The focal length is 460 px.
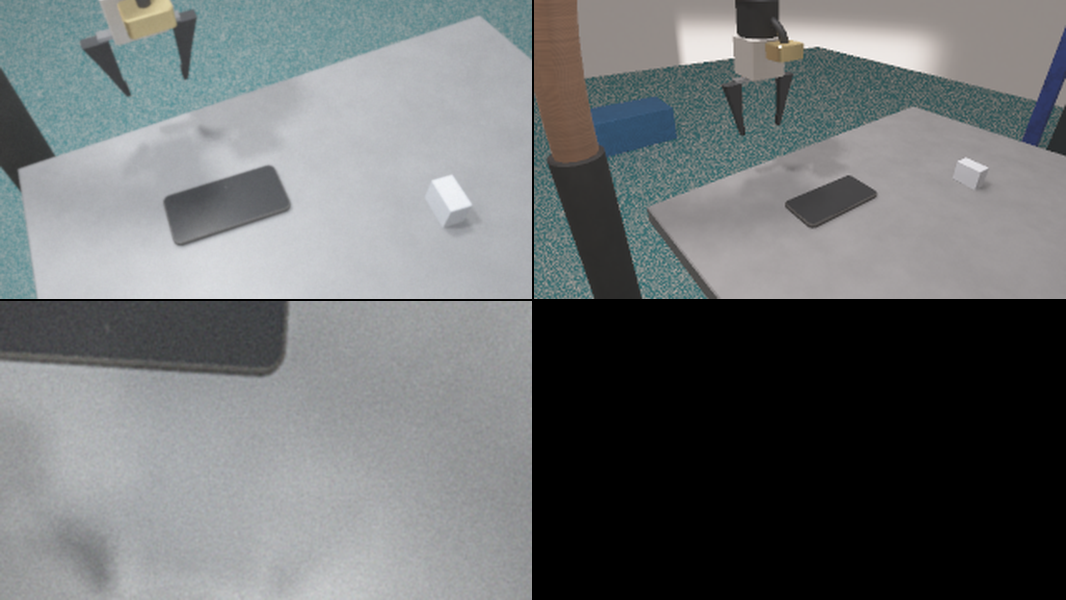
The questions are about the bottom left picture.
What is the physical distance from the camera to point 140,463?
202mm

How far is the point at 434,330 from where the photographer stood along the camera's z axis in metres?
0.24

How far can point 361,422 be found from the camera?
0.22 meters

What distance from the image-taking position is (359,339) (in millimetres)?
229

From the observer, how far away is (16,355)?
0.622 ft

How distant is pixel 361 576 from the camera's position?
215mm

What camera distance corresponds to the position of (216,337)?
20.8 cm

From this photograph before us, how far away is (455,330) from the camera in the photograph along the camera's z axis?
0.24 metres

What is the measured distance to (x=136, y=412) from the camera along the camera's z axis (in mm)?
204
